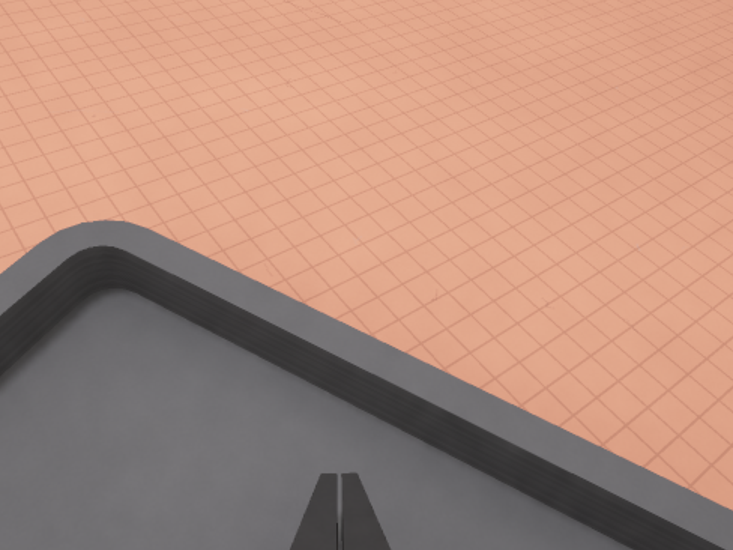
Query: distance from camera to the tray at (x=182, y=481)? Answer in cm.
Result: 10.9 centimeters
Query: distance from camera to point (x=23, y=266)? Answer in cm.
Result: 11.9 centimeters
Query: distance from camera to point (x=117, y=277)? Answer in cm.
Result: 13.3 centimeters
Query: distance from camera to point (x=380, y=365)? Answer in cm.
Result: 11.6 centimeters
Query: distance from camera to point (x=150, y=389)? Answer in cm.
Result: 12.1 centimeters
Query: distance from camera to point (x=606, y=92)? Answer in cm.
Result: 23.1 centimeters
